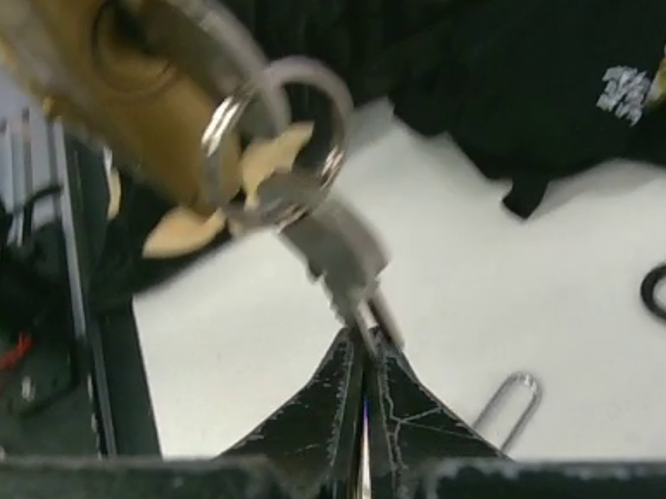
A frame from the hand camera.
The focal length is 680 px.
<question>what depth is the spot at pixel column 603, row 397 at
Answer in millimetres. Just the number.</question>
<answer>383</answer>
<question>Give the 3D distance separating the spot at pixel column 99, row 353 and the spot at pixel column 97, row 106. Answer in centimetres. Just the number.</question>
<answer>48.7</answer>
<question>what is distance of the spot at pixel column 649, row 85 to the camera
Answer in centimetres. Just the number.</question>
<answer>41.6</answer>
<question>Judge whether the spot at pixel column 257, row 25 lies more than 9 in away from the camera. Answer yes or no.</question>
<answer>Yes</answer>
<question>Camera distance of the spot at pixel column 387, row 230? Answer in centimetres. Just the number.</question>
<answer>51.3</answer>
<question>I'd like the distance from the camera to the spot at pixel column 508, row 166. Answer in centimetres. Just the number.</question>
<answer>47.4</answer>
